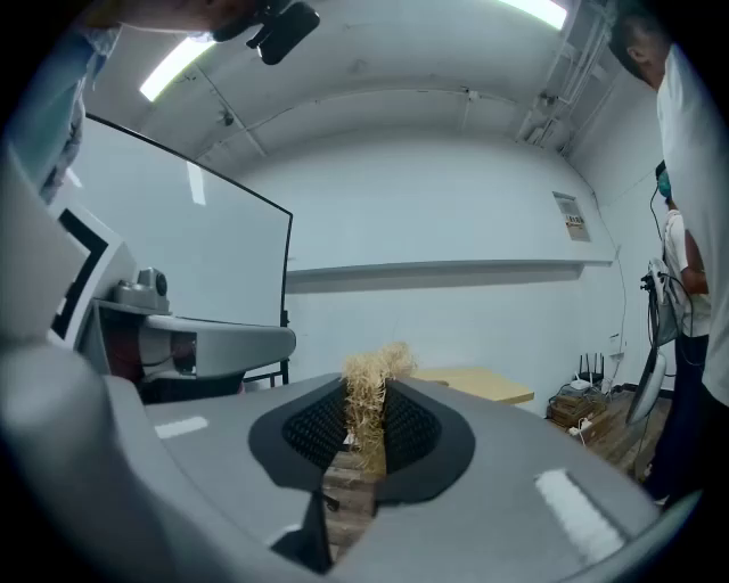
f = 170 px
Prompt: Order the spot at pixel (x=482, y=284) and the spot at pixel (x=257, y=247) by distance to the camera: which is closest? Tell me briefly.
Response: Should be the spot at pixel (x=257, y=247).

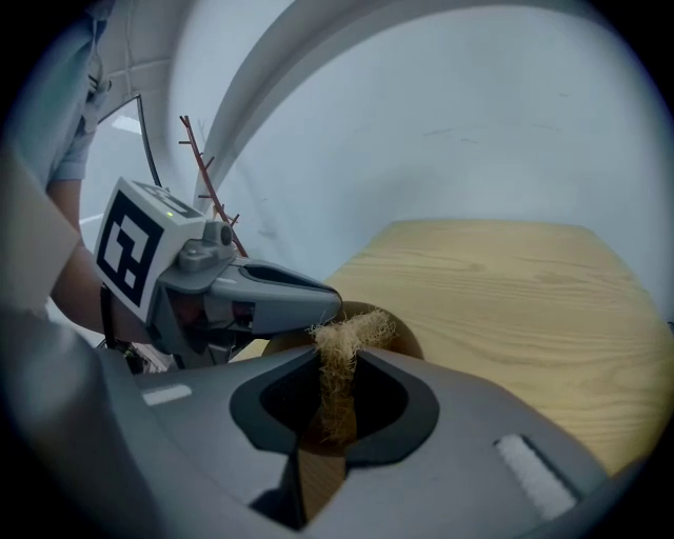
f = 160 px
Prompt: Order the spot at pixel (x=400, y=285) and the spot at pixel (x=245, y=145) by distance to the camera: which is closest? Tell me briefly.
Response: Should be the spot at pixel (x=400, y=285).

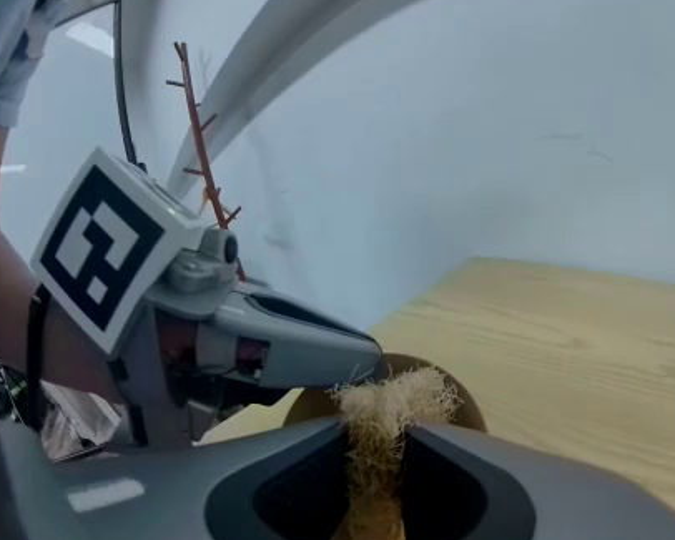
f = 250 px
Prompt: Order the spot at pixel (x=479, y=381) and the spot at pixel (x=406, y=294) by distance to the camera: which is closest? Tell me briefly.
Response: Should be the spot at pixel (x=479, y=381).

